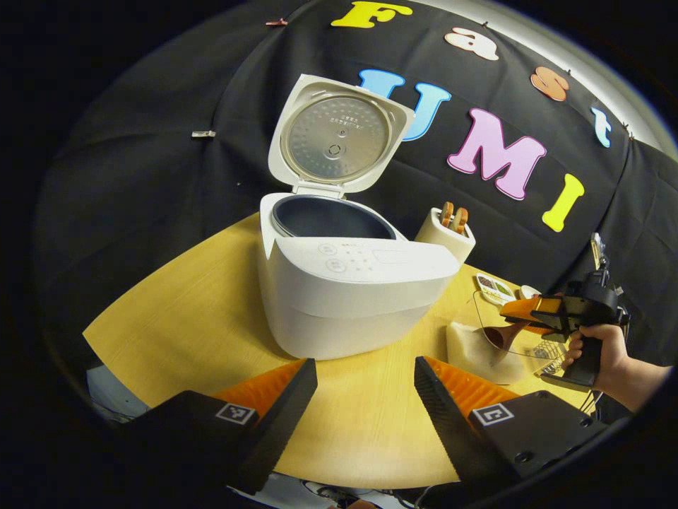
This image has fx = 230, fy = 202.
(1) Tell me which of the spot at pixel (329, 257) and the worktop near (193, 318) sits nearer to the lens.
Solution: The spot at pixel (329, 257).
(2) does the rice cooker near (349, 290) exceed 0.08 m in distance from the camera
Reply YES or NO.
Solution: YES.
(3) farther from camera: the spot at pixel (527, 266) or the spot at pixel (196, 257)?
Solution: The spot at pixel (527, 266).
(4) How long would a straight line from the spot at pixel (329, 257) to the worktop near (193, 318) be in m?
Solution: Roughly 0.254 m.
(5) Which one is less deep in the scene, the spot at pixel (492, 401) or the spot at pixel (371, 289)?
Solution: The spot at pixel (492, 401).
(6) Work out how far the spot at pixel (488, 247) is from the camera's viewpoint. Use m.
Solution: Roughly 0.709 m.
(7) At what distance from the camera does the spot at pixel (275, 410) appear in m?
Solution: Roughly 0.079 m.
(8) Between the spot at pixel (371, 289) and the rice cooker near (349, 290), what's the distance in m?
Solution: Roughly 0.021 m.
